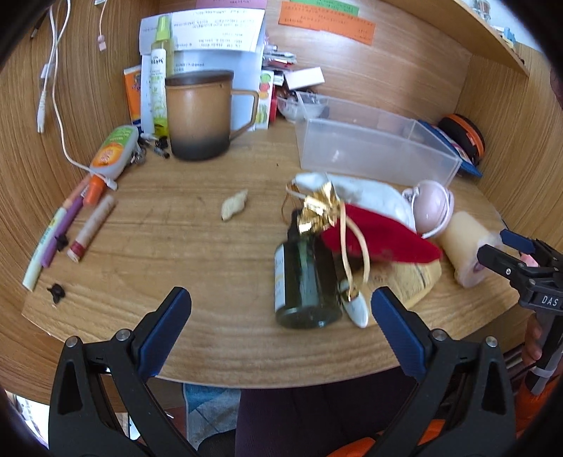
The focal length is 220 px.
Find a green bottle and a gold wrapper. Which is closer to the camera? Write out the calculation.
Green bottle: at (157, 84), depth: about 23.7 cm
Gold wrapper: at (321, 207), depth: about 12.7 cm
Compare the depths: 12.7 < 23.7
Closer to the camera: gold wrapper
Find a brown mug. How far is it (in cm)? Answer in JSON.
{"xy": [198, 97], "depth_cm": 19.9}
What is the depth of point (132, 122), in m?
0.285
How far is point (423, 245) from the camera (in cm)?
10.1
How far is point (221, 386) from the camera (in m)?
0.102
